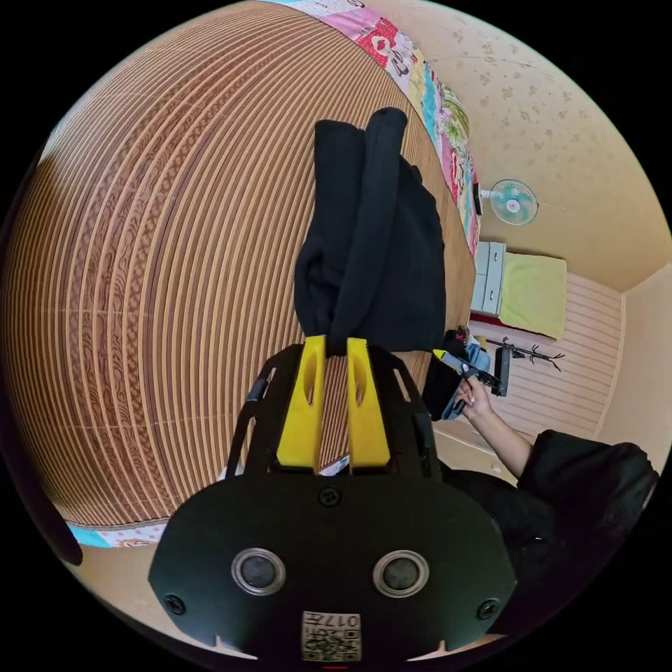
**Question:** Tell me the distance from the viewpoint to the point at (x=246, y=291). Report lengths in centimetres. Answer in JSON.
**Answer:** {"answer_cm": 14.5}

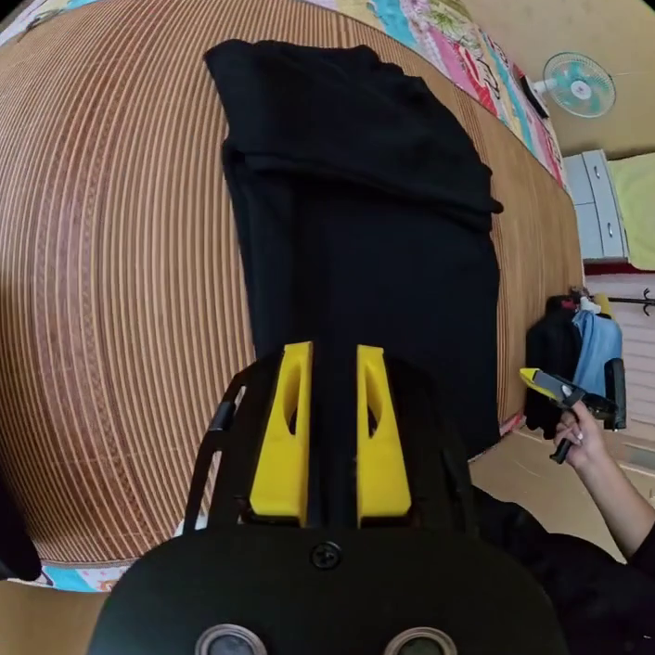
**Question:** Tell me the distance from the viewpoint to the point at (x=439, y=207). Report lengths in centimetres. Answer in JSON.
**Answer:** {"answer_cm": 31.9}

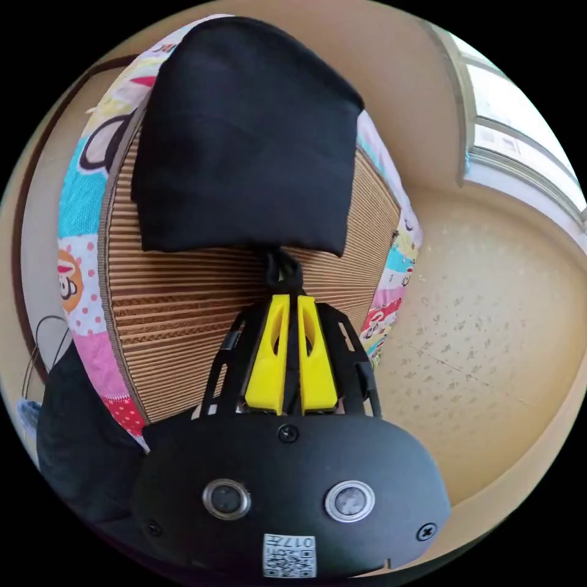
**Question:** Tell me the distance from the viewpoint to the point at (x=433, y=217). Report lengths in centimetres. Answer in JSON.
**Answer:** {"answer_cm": 100.9}

